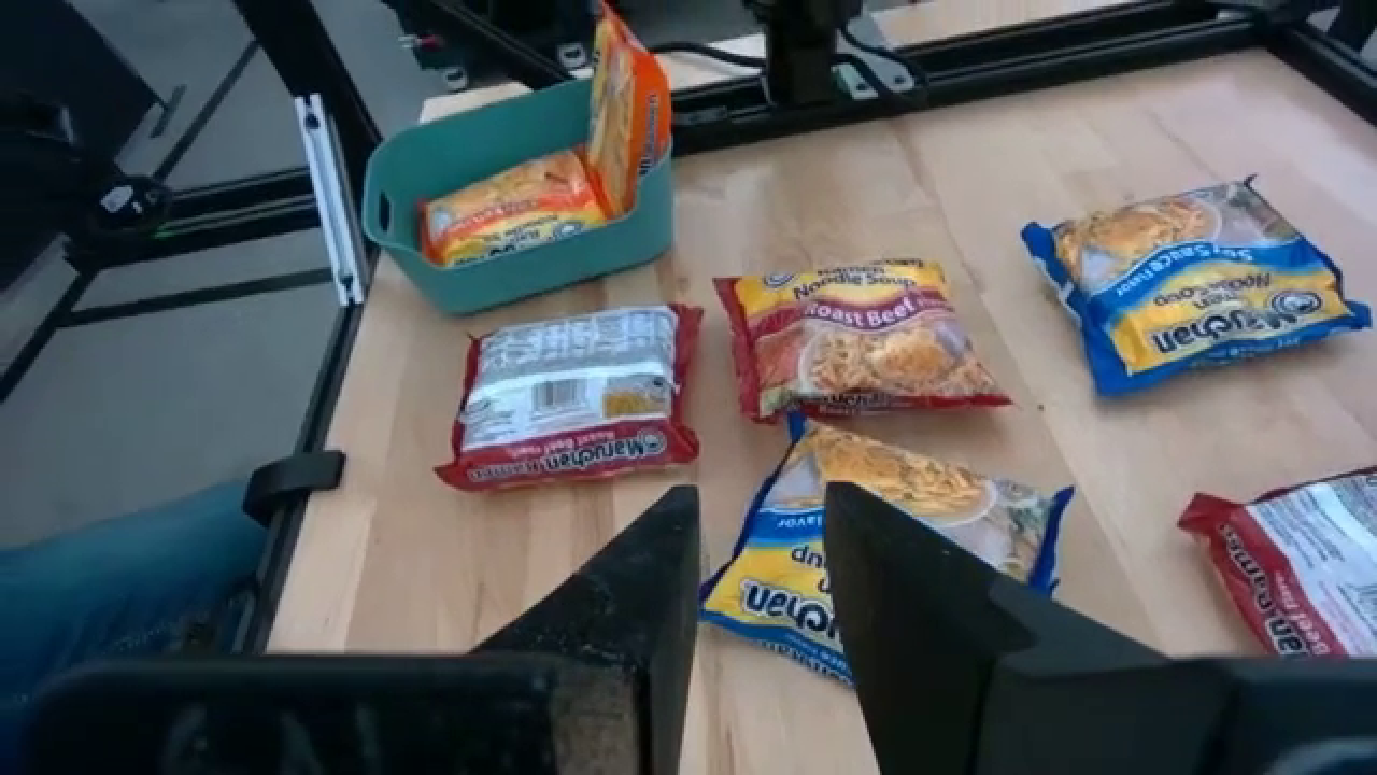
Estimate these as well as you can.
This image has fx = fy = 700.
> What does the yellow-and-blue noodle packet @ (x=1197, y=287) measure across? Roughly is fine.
From the image, the width of the yellow-and-blue noodle packet @ (x=1197, y=287) is estimated at 13 centimeters.
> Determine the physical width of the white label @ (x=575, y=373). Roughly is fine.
The white label @ (x=575, y=373) is approximately 12 centimeters in width.
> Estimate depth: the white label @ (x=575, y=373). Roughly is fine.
The white label @ (x=575, y=373) sits 38 centimeters from the camera.
